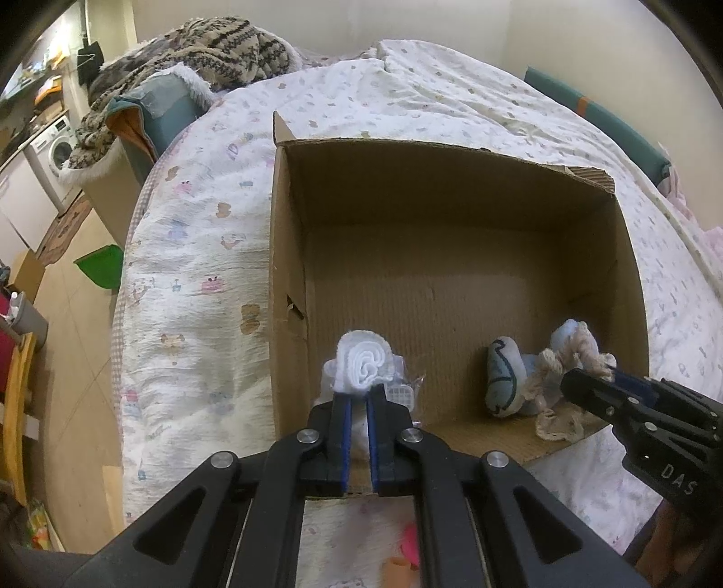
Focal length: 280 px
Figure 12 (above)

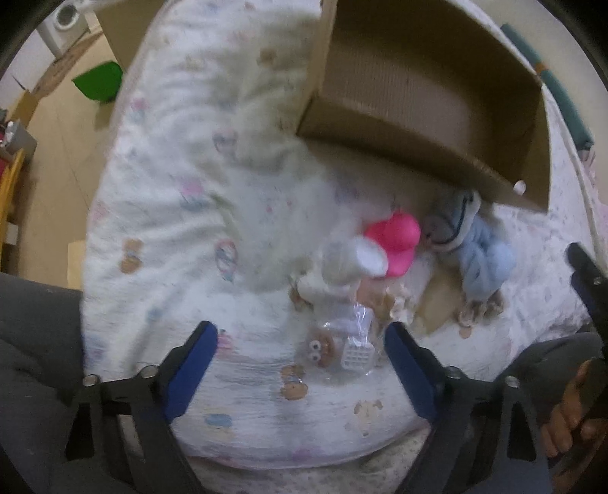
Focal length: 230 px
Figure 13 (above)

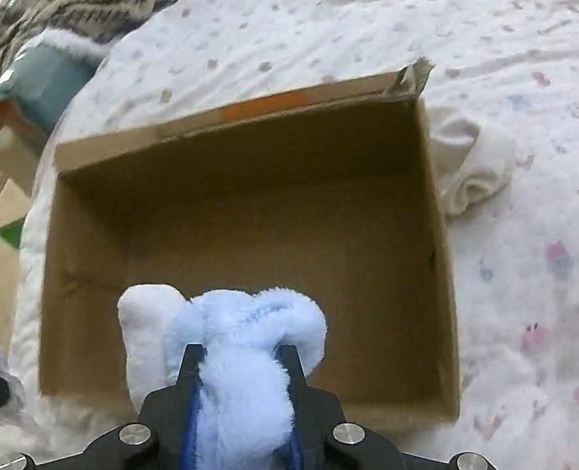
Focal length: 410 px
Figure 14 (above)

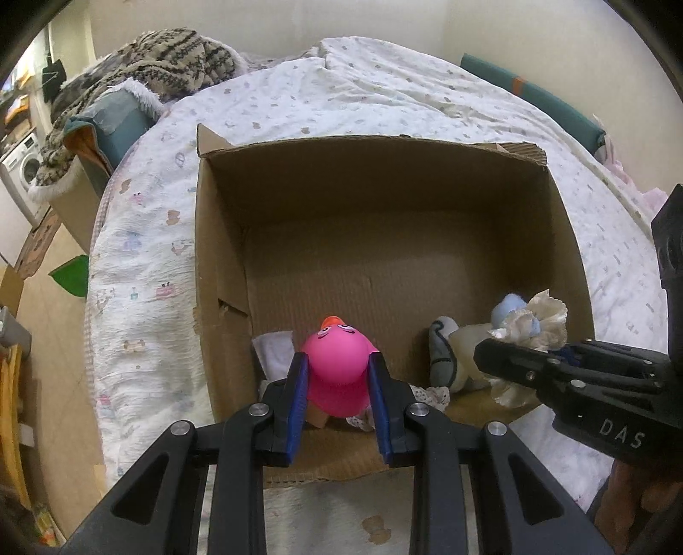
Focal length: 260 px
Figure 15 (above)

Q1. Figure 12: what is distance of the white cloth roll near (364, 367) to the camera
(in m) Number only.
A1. 0.10

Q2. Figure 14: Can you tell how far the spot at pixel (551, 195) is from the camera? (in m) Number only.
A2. 0.31

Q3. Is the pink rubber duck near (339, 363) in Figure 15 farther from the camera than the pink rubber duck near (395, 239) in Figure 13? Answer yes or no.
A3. No.

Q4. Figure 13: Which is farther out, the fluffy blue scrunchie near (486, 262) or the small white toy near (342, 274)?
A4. fluffy blue scrunchie

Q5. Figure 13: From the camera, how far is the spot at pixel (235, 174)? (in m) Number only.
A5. 0.16

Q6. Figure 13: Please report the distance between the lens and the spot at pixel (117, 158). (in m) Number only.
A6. 0.15

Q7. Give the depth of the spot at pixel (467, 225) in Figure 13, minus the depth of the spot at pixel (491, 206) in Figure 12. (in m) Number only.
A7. -0.05

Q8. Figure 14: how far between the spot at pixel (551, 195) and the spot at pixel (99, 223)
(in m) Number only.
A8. 0.41

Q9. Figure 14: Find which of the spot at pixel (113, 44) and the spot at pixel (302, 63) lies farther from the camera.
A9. spot at pixel (113, 44)

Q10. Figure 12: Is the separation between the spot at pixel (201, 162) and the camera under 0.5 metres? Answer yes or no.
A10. Yes.

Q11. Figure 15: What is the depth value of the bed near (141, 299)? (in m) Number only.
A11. 0.22

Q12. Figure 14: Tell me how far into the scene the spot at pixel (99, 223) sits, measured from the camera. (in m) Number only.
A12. 0.33

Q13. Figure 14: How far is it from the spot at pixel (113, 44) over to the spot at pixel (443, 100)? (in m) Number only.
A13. 0.64

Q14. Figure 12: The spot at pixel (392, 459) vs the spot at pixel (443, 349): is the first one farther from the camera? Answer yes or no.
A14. No.

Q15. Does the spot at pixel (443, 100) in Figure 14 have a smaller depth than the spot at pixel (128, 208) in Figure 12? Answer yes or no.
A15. Yes.

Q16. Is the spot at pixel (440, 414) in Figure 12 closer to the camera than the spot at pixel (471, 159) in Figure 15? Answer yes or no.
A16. No.

